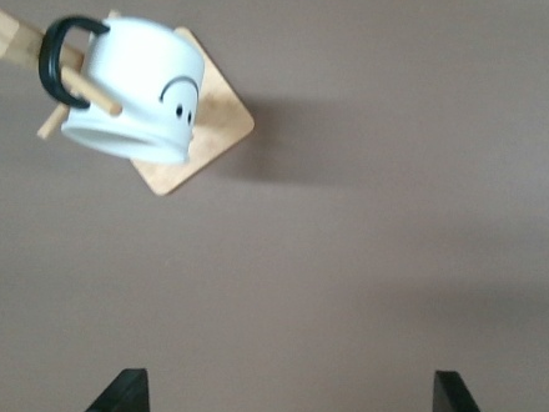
The physical width of the cup near (139, 61) comes out to 107 millimeters.
Looking through the camera, the cup near (139, 61) is about 337 millimeters away.
The estimated distance from the black loop handle near (56, 34) to the cup near (139, 61) is 52 millimeters.
